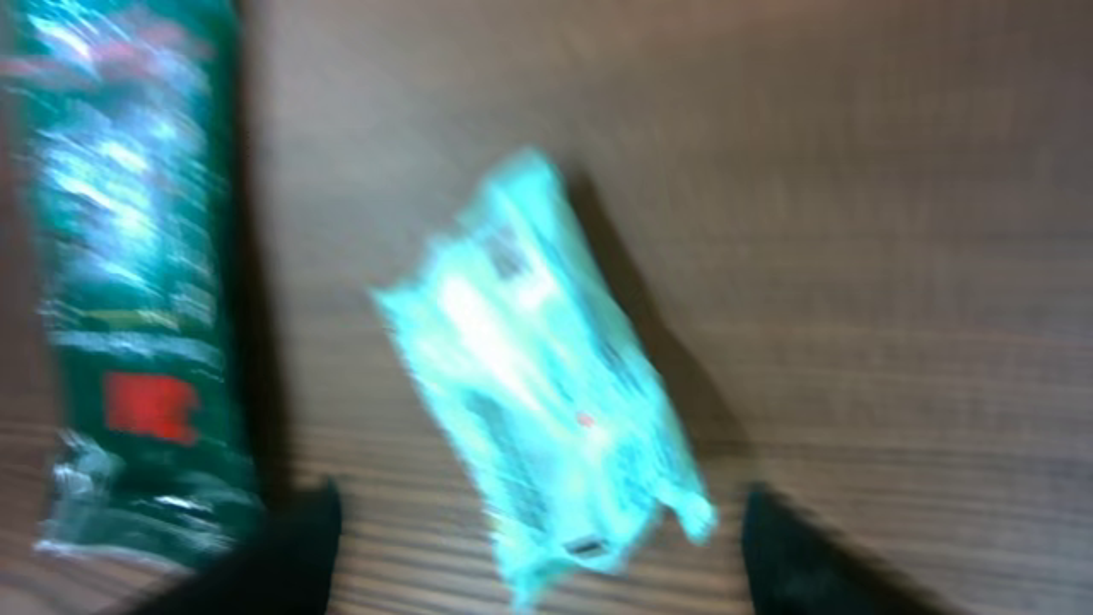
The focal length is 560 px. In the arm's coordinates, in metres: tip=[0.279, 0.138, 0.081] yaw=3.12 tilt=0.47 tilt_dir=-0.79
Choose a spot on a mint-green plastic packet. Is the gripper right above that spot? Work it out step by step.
Mint-green plastic packet: at (537, 381)
Going straight down, the gripper lands at: (625, 402)
Error right in the image ~ -0.027 m
Error up in the image ~ 0.003 m
Image right, in the arm's axes = (cos(yaw), sin(yaw)) = (cos(3.12), sin(3.12)) = (-1.000, 0.022)
Image up, in the arm's axes = (-sin(yaw), cos(yaw)) = (-0.022, -1.000)
Move = error right * image right + error up * image up = -0.027 * (-1.000, 0.022) + 0.003 * (-0.022, -1.000) = (0.027, -0.004) m
Goal = tip + move = (0.279, 0.138) + (0.027, -0.004) = (0.306, 0.134) m
Length of the move = sqrt(0.027**2 + (-0.004)**2) = 0.027 m
Lined up (within 0.02 m)? 0.027 >= 0.02, so no
